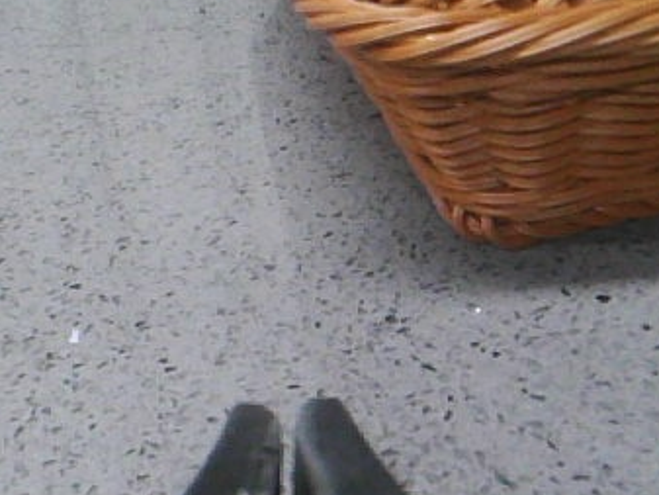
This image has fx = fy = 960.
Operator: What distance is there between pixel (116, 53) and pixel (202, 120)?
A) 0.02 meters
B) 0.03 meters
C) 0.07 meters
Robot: C
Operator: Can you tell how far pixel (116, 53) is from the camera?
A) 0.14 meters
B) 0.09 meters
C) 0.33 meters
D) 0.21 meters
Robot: C
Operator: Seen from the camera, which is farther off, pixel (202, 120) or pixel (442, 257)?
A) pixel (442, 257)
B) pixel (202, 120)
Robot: B
